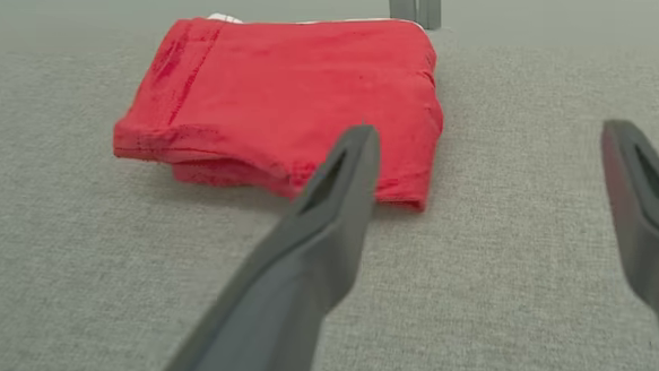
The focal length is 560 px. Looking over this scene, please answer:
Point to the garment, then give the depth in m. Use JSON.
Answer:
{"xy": [288, 97], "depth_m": 0.303}

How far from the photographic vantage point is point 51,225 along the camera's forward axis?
12.41 inches

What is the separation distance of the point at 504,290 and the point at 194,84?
0.194 m

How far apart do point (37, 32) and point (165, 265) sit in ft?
1.121

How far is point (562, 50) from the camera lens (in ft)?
1.343

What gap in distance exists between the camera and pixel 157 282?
277 millimetres

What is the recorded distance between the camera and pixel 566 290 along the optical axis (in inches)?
9.32

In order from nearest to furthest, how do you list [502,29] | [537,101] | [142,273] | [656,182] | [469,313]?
[656,182], [469,313], [142,273], [537,101], [502,29]

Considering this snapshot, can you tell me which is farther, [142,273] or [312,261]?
[142,273]

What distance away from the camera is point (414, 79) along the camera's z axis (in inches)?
12.22

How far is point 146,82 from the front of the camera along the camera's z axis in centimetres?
31.8

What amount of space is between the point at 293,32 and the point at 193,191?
11.7 cm

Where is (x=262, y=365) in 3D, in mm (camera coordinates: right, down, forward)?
(-7, 21, 73)

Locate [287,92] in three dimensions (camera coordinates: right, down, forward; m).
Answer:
(-0.022, -0.050, 0.307)

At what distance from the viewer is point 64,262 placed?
29.5cm

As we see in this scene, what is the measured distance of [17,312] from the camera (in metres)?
0.279

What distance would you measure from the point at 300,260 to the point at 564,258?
20.0 cm

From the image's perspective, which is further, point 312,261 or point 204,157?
point 204,157
